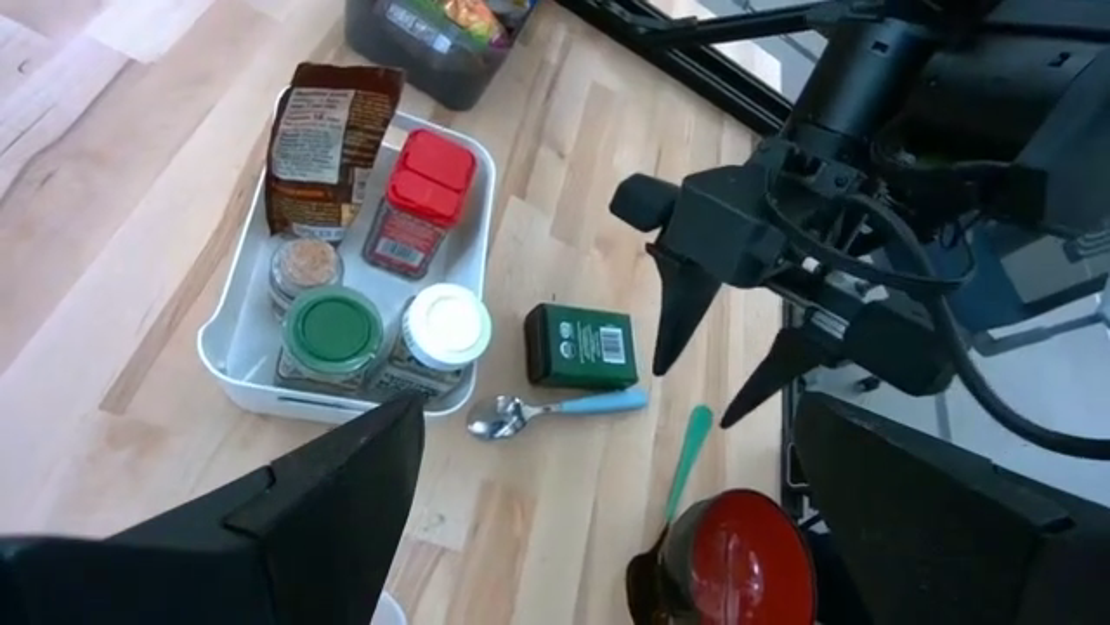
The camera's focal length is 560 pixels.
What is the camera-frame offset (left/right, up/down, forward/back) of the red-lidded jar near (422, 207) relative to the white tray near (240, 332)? right 4.5 inches / up 3.0 inches / back 0.2 inches
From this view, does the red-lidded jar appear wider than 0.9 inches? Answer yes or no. yes
